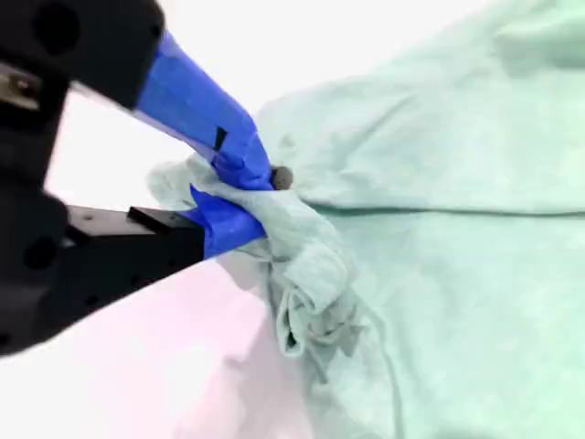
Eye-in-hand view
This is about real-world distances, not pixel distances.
The vector from point x=356, y=65 to point x=222, y=46 has a length of 0.14 metres.
In terms of distance to the camera, between point x=356, y=65 and point x=222, y=46 the larger belongs to point x=222, y=46.
Subtracting the depth of point x=292, y=70 from that of point x=196, y=42 gives 0.08 metres.
Ranking point x=216, y=61 and point x=320, y=73 by depth, the farther comes out as point x=216, y=61.
From where the picture was taken, point x=285, y=56 is about 0.26 metres away.
